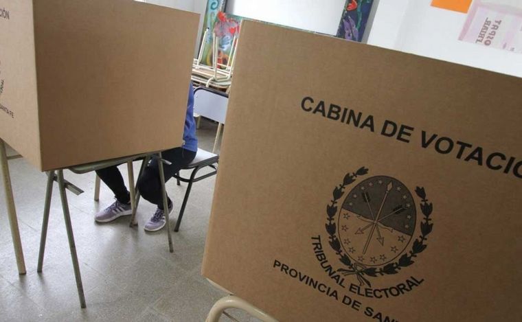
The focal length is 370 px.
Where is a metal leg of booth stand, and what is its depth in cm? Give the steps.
Position in the image: (70, 237)
Endpoints: (59, 171), (84, 307)
Size in the image = sqrt((84 - 59)^2 + (307 - 171)^2) = 138 px
Physical size: about 54.8 cm
Distance = focal length * physical size / size in the image = 370 * 54.8 / 138 = 146.9 cm
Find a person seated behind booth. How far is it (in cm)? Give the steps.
Position in the image: (152, 177)
Endpoints: (109, 221), (193, 90)
Size in the image = sqrt((193 - 109)^2 + (221 - 90)^2) = 156 px
Physical size: about 85.7 cm
Distance = focal length * physical size / size in the image = 370 * 85.7 / 156 = 203.3 cm
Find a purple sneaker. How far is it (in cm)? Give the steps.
Position in the image: (113, 212)
Endpoints: (94, 219), (131, 206)
Size in the image = sqrt((131 - 94)^2 + (219 - 206)^2) = 39 px
Physical size: about 23.1 cm
Distance = focal length * physical size / size in the image = 370 * 23.1 / 39 = 219.2 cm
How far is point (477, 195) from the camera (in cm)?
72.2
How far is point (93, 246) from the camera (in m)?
1.95
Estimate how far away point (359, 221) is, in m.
0.79
